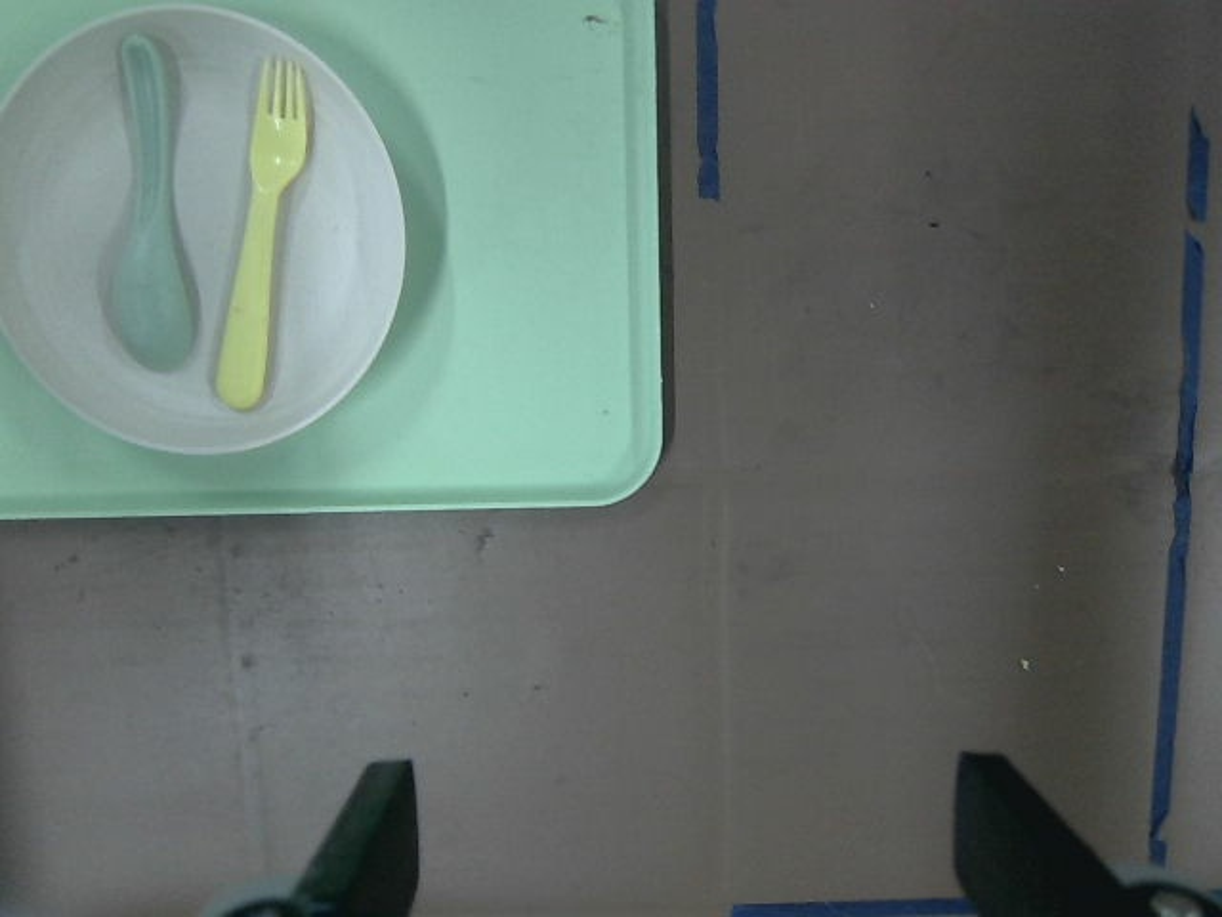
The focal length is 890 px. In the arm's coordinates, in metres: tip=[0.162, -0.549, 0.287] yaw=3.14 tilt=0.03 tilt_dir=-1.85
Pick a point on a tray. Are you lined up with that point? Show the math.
Tray: at (510, 392)
Where the gripper would land: (638, 534)
Gap right in the picture ≈ -0.062 m
Gap up in the picture ≈ 0.073 m
Picture right, in the arm's axes = (cos(yaw), sin(yaw)) = (cos(3.14), sin(3.14)) = (-1.000, 0.002)
Picture up, in the arm's axes = (-sin(yaw), cos(yaw)) = (-0.002, -1.000)
Move = gap right × picture right + gap up × picture up = -0.062 × (-1.000, 0.002) + 0.073 × (-0.002, -1.000) = (0.062, -0.073) m
New position = tip + move = (0.162, -0.549) + (0.062, -0.073) = (0.224, -0.622) m
Distance to move = √(0.062² + (-0.073)²) = 0.096 m
Lined up (within 0.02 m)? 0.096 ≥ 0.02, so no
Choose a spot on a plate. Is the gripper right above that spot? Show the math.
Plate: at (65, 144)
Where the gripper would land: (638, 534)
Gap right in the picture ≈ -0.265 m
Gap up in the picture ≈ 0.195 m
Picture right, in the arm's axes = (cos(yaw), sin(yaw)) = (cos(3.14), sin(3.14)) = (-1.000, 0.002)
Picture up, in the arm's axes = (-sin(yaw), cos(yaw)) = (-0.002, -1.000)
Move = gap right × picture right + gap up × picture up = -0.265 × (-1.000, 0.002) + 0.195 × (-0.002, -1.000) = (0.265, -0.196) m
New position = tip + move = (0.162, -0.549) + (0.265, -0.196) = (0.427, -0.745) m
Distance to move = √(0.265² + (-0.196)²) = 0.330 m
Lined up (within 0.02 m)? 0.330 ≥ 0.02, so no
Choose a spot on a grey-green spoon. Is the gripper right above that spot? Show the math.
Grey-green spoon: at (149, 291)
Where the gripper would land: (638, 534)
Gap right in the picture ≈ -0.232 m
Gap up in the picture ≈ 0.126 m
Picture right, in the arm's axes = (cos(yaw), sin(yaw)) = (cos(3.14), sin(3.14)) = (-1.000, 0.002)
Picture up, in the arm's axes = (-sin(yaw), cos(yaw)) = (-0.002, -1.000)
Move = gap right × picture right + gap up × picture up = -0.232 × (-1.000, 0.002) + 0.126 × (-0.002, -1.000) = (0.232, -0.126) m
New position = tip + move = (0.162, -0.549) + (0.232, -0.126) = (0.394, -0.675) m
Distance to move = √(0.232² + (-0.126)²) = 0.264 m
Lined up (within 0.02 m)? 0.264 ≥ 0.02, so no
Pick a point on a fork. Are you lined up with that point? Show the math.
Fork: at (281, 109)
Where the gripper would land: (638, 534)
Gap right in the picture ≈ -0.161 m
Gap up in the picture ≈ 0.206 m
Picture right, in the arm's axes = (cos(yaw), sin(yaw)) = (cos(3.14), sin(3.14)) = (-1.000, 0.002)
Picture up, in the arm's axes = (-sin(yaw), cos(yaw)) = (-0.002, -1.000)
Move = gap right × picture right + gap up × picture up = -0.161 × (-1.000, 0.002) + 0.206 × (-0.002, -1.000) = (0.161, -0.206) m
New position = tip + move = (0.162, -0.549) + (0.161, -0.206) = (0.323, -0.755) m
Distance to move = √(0.161² + (-0.206)²) = 0.261 m
Lined up (within 0.02 m)? 0.261 ≥ 0.02, so no
